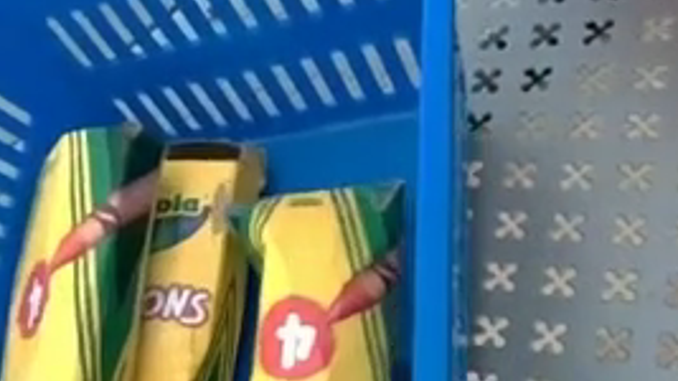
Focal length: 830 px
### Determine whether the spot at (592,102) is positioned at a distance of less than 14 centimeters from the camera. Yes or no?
no

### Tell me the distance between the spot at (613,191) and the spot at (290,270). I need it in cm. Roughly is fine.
14 centimeters

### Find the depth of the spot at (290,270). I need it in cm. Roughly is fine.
18 centimeters

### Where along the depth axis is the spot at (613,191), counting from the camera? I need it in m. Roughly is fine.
0.27 meters

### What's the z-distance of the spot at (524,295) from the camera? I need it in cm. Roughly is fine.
26 centimeters

